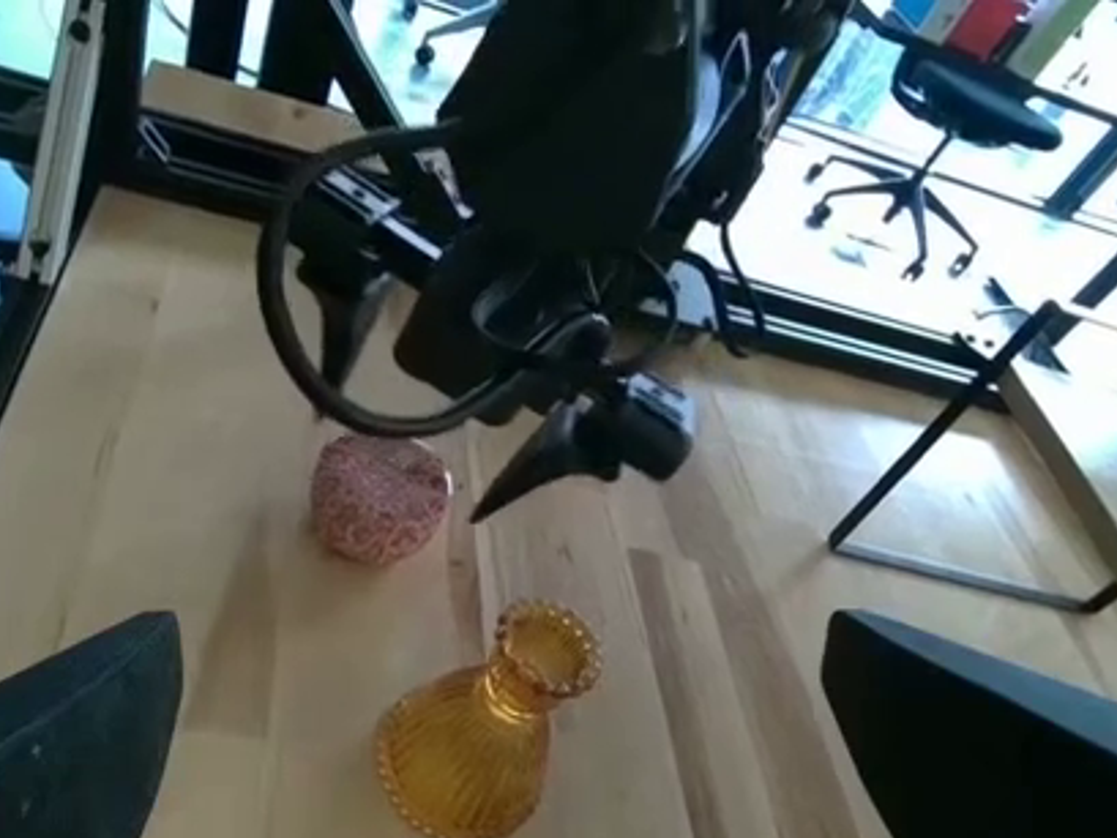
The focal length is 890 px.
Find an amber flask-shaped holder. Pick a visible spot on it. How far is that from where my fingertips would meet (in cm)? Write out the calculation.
Where the fingertips would meet: at (522, 644), depth ≈ 10.9 cm
Amber flask-shaped holder: at (465, 727), depth ≈ 32.9 cm
Forward = object depth − fingertip depth = 32.9 − 10.9 = 22.0 cm
Right of the fingertips ≈ 0.0 cm
Down from the fingertips ≈ 6.8 cm
Total distance = √(forward² + right² + down²) = √(22.0² + 0.0² + 6.8²) = 23.0 cm
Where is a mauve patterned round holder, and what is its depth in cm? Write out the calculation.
Position in the image: (380, 479)
Opposite edges: (312, 499), (449, 499)
Apparent span = 449 − 312 = 137 px
True span ≈ 6.2 cm
Distance = focal length × true span ÷ apparent span = 890 × 6.2 ÷ 137 = 40.3 cm
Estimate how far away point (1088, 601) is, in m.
0.573
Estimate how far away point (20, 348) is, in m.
0.437
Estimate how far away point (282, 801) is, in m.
0.328
